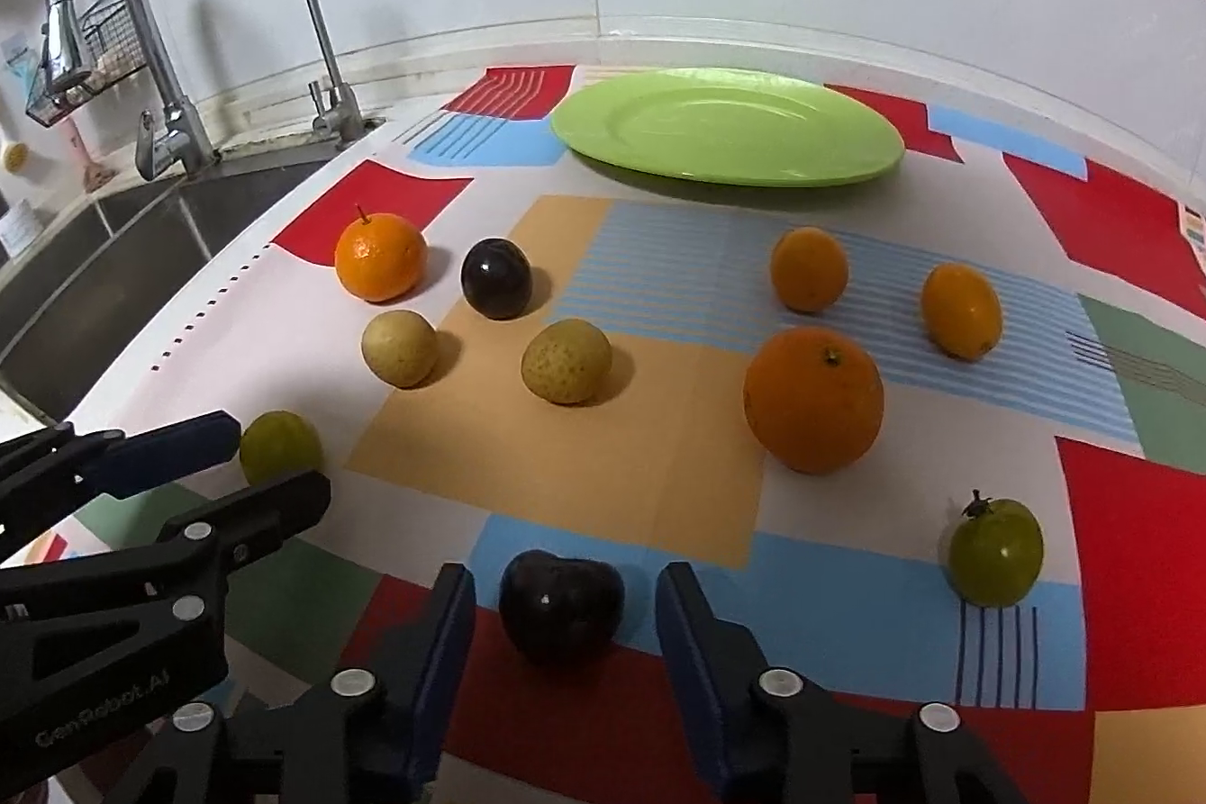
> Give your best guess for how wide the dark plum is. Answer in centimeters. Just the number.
2.7
